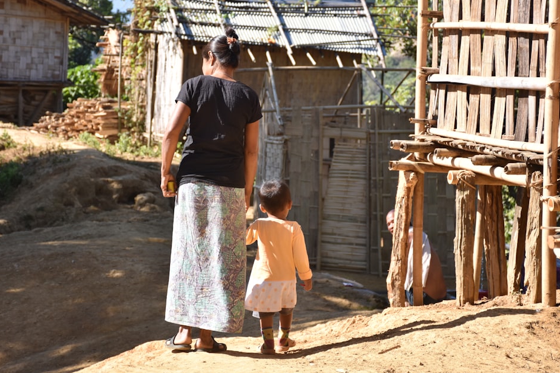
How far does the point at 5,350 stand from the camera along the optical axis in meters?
6.16

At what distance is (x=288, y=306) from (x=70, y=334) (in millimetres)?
3096

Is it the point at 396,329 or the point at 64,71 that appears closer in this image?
the point at 396,329

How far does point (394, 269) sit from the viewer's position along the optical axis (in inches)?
222

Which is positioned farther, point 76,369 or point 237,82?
point 76,369

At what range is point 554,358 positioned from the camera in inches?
145

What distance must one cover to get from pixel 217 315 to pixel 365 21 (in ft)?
48.3

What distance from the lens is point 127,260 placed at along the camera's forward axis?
8.39m

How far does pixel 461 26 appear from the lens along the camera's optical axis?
5095mm

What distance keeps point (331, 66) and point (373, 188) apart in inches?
305

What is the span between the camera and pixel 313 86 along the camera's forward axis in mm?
16576

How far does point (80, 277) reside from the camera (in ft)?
25.2

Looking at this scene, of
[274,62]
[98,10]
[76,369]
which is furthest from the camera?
[98,10]

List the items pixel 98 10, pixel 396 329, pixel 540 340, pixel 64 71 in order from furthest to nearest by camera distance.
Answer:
pixel 98 10
pixel 64 71
pixel 396 329
pixel 540 340

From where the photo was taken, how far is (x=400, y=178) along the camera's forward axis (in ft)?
18.8

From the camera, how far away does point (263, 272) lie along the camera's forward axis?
441 centimetres

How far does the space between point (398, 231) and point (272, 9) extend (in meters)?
12.3

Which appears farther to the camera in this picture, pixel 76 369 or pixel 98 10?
pixel 98 10

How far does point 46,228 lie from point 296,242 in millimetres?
7025

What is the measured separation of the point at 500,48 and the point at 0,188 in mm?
9737

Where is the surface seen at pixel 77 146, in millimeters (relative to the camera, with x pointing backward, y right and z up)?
(-14996, -4544, 893)

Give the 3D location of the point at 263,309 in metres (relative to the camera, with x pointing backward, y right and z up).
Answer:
(-4.34, -0.11, -0.80)

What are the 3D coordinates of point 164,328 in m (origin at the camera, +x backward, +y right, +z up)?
(-6.63, -1.14, -1.41)
